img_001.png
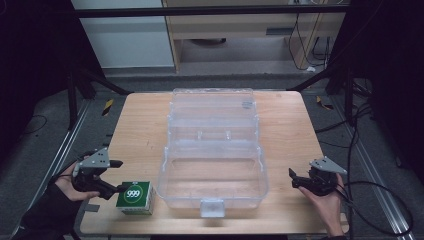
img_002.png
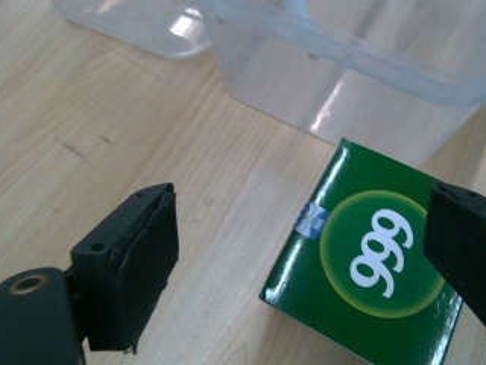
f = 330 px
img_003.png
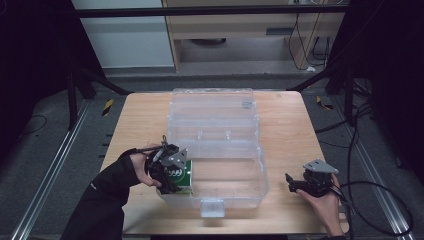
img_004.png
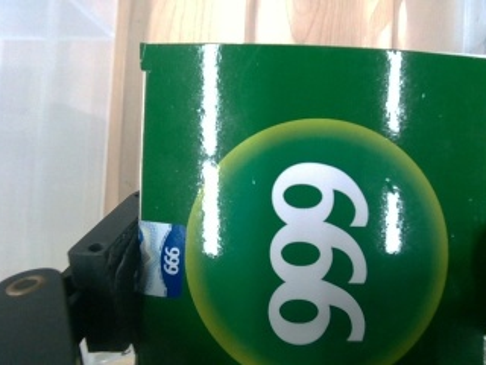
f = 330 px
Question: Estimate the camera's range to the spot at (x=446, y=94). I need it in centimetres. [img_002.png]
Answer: roughly 14.0cm

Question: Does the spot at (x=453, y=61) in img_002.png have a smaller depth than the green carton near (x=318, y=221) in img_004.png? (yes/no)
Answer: no

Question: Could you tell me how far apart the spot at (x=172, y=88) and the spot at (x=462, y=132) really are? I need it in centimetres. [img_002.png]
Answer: roughly 23.2cm

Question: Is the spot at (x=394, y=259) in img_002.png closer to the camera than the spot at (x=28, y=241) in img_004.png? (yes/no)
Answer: yes

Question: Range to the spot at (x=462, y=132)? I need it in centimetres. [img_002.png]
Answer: roughly 23.5cm

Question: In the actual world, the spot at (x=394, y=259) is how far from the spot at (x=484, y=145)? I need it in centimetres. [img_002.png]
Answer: roughly 15.8cm

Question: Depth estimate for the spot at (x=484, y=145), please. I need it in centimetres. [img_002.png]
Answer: roughly 22.9cm

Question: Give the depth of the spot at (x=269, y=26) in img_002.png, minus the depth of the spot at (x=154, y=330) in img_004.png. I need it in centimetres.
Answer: 9.5cm

